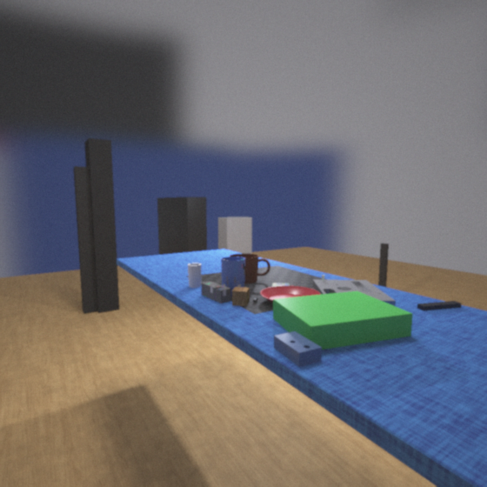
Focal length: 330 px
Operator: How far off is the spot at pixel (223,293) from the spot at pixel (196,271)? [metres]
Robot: 0.183 metres
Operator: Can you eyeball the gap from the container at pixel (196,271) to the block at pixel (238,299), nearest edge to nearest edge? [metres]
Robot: 0.184 metres
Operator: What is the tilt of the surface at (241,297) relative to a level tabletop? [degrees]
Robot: 90 degrees
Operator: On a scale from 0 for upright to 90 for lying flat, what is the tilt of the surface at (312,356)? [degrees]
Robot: 0 degrees
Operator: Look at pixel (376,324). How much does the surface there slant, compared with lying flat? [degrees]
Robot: 90 degrees
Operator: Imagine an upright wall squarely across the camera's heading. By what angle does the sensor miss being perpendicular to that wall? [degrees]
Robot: 83 degrees
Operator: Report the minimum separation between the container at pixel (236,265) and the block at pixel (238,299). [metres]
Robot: 0.035 metres
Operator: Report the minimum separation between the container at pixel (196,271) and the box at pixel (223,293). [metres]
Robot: 0.079 metres
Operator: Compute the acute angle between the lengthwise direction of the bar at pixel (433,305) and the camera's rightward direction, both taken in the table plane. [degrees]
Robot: 13 degrees
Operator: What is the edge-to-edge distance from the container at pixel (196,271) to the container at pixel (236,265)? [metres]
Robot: 0.098 metres
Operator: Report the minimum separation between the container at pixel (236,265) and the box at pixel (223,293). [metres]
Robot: 0.014 metres
